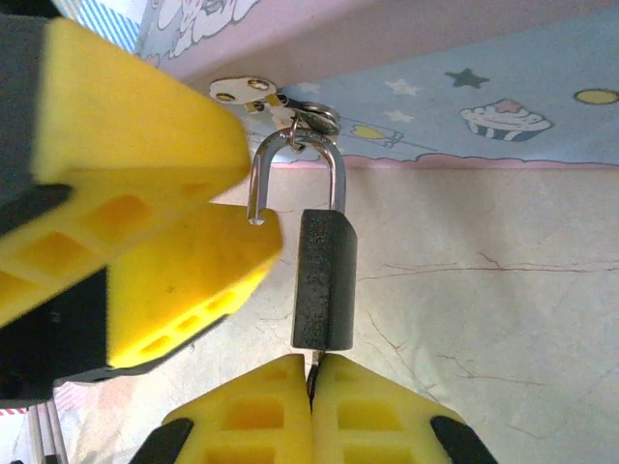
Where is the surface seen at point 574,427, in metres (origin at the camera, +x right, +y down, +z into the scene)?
(0.058, 0.042, 0.081)

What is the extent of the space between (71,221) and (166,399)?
205 millimetres

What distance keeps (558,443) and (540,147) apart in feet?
0.218

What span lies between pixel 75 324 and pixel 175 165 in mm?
79

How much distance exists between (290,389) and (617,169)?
8.7 cm

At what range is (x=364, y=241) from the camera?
0.138 metres

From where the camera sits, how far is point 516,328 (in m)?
0.094

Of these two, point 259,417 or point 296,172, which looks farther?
point 296,172

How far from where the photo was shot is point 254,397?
7.1cm

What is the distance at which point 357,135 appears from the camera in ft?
0.363

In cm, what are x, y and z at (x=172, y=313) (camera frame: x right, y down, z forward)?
(-3.7, 2.3, 10.7)

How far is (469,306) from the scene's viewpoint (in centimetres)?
10.4

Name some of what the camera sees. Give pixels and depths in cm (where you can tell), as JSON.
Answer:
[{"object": "blue tin", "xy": [464, 116], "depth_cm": 8.2}, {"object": "padlock", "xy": [324, 280], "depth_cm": 8.2}, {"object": "key", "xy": [313, 375], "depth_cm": 7.9}, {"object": "ring", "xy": [314, 120]}]

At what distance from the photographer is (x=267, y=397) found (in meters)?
0.071

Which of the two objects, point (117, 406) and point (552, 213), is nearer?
point (552, 213)

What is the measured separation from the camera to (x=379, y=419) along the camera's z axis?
0.072 meters

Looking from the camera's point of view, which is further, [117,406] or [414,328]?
[117,406]

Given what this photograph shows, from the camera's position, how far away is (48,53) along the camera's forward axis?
5.8 cm
